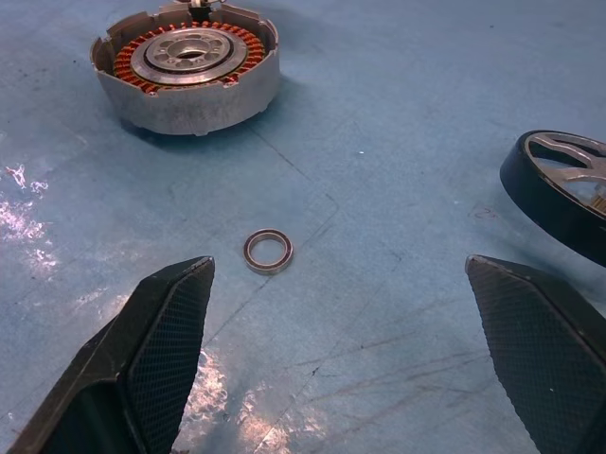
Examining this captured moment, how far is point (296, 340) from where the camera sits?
0.14 metres

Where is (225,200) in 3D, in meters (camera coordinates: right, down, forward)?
(-0.035, -0.013, 0.178)

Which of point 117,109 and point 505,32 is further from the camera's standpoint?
point 505,32

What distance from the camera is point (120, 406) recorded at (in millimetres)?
58

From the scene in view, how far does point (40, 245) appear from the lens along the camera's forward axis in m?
0.16

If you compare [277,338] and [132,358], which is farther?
[277,338]

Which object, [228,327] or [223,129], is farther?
[223,129]

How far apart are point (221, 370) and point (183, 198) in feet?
0.28

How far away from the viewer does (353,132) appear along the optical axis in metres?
0.21

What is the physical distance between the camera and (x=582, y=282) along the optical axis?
0.504ft

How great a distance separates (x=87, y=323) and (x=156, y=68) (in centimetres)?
13.4

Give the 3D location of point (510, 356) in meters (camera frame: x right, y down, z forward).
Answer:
(0.046, 0.028, 0.081)

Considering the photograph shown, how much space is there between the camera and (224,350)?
135mm

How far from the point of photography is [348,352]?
13.5cm

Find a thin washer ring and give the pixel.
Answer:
[267, 252]

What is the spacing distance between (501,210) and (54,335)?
0.20 meters

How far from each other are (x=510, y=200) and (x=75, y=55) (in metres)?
0.29

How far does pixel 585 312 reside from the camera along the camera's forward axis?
6.7cm
